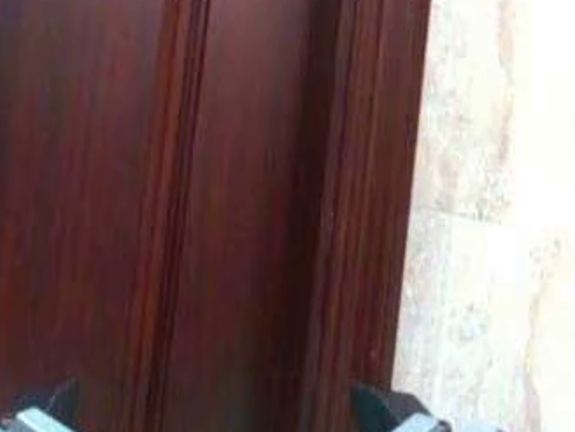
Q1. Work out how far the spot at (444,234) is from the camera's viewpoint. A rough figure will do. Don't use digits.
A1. Fifty-five centimetres

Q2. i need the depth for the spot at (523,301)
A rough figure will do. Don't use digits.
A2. Fifty-seven centimetres

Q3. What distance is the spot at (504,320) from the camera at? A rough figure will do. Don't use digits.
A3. Fifty-six centimetres

